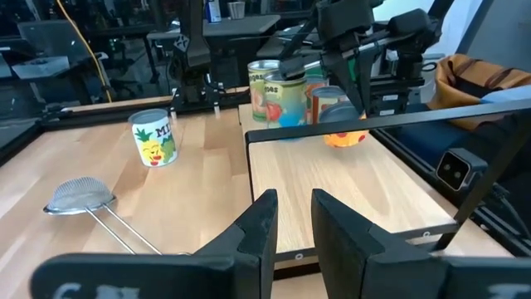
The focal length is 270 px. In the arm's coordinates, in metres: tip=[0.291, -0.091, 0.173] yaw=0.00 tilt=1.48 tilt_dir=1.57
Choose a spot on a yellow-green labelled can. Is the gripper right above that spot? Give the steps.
Yellow-green labelled can: pixel (284, 92)
Spot straight below the gripper: below the picture
Offset right in the picture ≈ 0.013 m
Offset up in the picture ≈ 0.298 m
Picture right, in the arm's axes = (cos(yaw), sin(yaw)) = (cos(0.00), sin(0.00)) = (1.000, 0.000)
Picture up, in the arm's axes = (-sin(yaw), cos(yaw)) = (0.000, 1.000)
Move = offset right × picture right + offset up × picture up = 0.013 × (1.000, 0.000) + 0.298 × (0.000, 1.000) = (0.013, 0.298) m
Goal = tip + move = (0.291, -0.091) + (0.013, 0.298) = (0.304, 0.207) m
Distance to move = √(0.013² + 0.298²) = 0.298 m
Lined up (within 0.02 m)? 0.298 ≥ 0.02, so no
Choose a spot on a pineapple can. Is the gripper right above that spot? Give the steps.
Pineapple can: pixel (150, 120)
Spot straight below the gripper: below the picture
Offset right in the picture ≈ -0.209 m
Offset up in the picture ≈ 0.335 m
Picture right, in the arm's axes = (cos(yaw), sin(yaw)) = (cos(0.00), sin(0.00)) = (1.000, 0.000)
Picture up, in the arm's axes = (-sin(yaw), cos(yaw)) = (0.000, 1.000)
Move = offset right × picture right + offset up × picture up = -0.209 × (1.000, 0.000) + 0.335 × (0.000, 1.000) = (-0.209, 0.335) m
Goal = tip + move = (0.291, -0.091) + (-0.209, 0.335) = (0.082, 0.244) m
Distance to move = √((-0.209)² + 0.335²) = 0.395 m
Lined up (within 0.02 m)? 0.395 ≥ 0.02, so no
